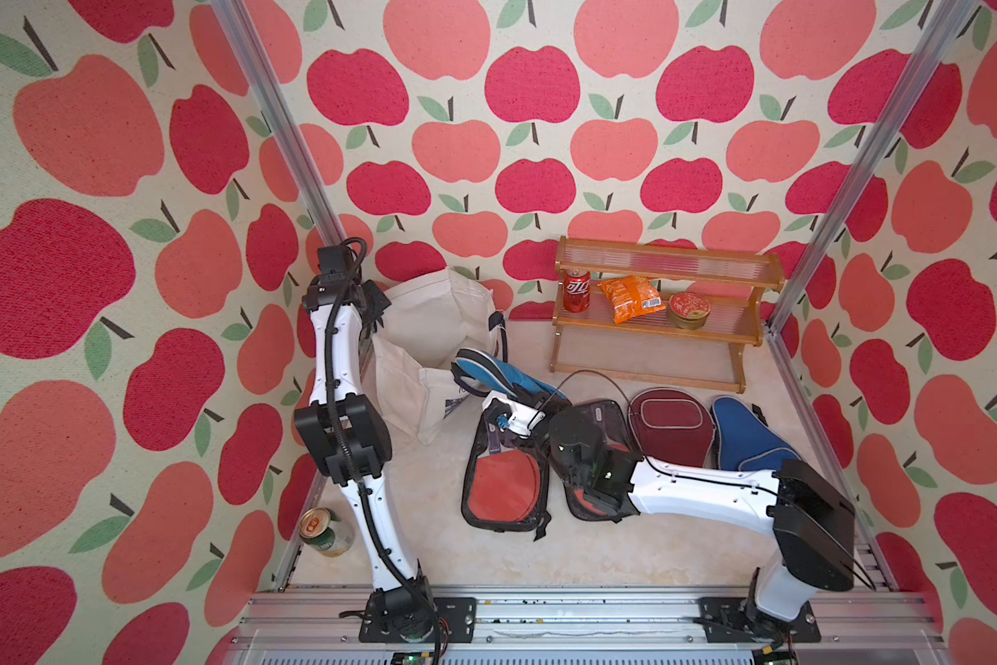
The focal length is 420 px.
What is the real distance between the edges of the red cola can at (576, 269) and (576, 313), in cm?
11.3
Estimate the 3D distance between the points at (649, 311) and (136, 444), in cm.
93.7
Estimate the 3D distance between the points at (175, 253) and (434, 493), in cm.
60.6
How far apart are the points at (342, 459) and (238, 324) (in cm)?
35.6
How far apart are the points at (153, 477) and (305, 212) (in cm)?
62.3
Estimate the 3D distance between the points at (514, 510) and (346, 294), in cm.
52.1
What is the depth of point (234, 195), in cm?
73.1
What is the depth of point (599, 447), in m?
0.56
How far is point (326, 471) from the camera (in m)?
0.59
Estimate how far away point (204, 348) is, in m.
0.66
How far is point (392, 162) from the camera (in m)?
0.92
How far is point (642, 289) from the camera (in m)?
1.01
